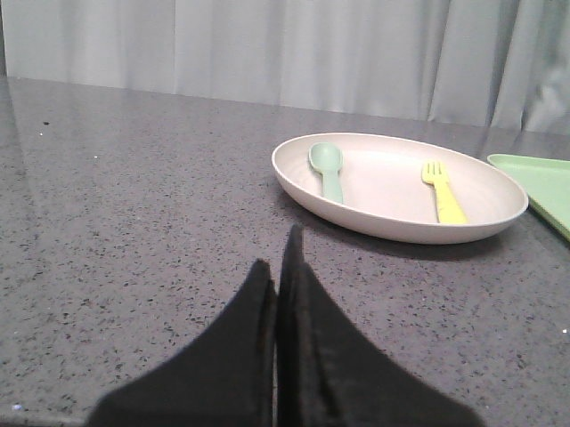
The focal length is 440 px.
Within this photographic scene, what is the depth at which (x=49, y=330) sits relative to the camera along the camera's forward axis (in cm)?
21.7

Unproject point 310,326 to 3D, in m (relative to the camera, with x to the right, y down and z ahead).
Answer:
(0.005, 0.026, 0.084)

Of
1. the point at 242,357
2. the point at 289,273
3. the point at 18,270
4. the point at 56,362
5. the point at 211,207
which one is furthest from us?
the point at 211,207

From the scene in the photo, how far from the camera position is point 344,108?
0.749 metres

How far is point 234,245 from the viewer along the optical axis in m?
0.309

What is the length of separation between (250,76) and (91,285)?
543mm

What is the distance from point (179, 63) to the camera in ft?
2.384

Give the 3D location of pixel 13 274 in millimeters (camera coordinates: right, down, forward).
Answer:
(-157, 47, 254)

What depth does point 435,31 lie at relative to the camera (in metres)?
0.692

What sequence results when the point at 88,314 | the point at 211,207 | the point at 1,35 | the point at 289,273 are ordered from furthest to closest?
1. the point at 1,35
2. the point at 211,207
3. the point at 88,314
4. the point at 289,273

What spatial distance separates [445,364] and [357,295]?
63 millimetres

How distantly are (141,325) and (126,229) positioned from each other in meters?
0.106

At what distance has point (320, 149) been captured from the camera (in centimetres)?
46.0

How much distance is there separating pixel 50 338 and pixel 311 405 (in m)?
0.190

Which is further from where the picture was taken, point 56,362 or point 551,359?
point 551,359

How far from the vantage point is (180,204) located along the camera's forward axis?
0.360 metres

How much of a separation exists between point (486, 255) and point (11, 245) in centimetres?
33.1

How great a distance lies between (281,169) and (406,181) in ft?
0.444

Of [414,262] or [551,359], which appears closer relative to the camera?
[551,359]

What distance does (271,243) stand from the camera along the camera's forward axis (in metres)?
0.315

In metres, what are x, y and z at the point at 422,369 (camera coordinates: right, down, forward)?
(0.068, 0.087, 0.217)

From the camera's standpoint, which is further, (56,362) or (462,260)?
(462,260)

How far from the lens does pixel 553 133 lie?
2.456ft
